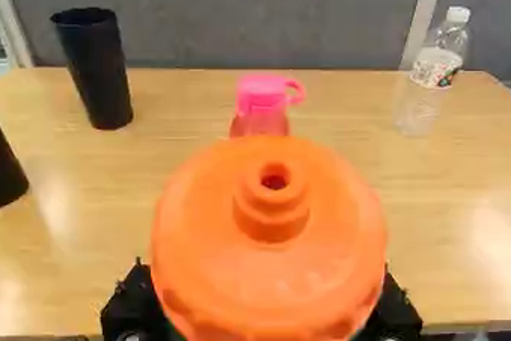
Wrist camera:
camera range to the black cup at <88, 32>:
48.1 centimetres.
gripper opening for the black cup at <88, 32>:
7.8 centimetres.
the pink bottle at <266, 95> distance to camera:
33.5 centimetres.
